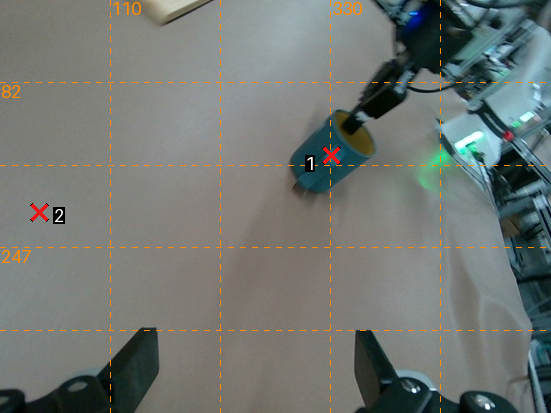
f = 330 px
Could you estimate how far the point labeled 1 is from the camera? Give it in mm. From the look of it, the point labeled 1 is 426 mm from the camera.
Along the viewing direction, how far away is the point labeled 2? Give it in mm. The distance from the camera to the point labeled 2 is 260 mm.
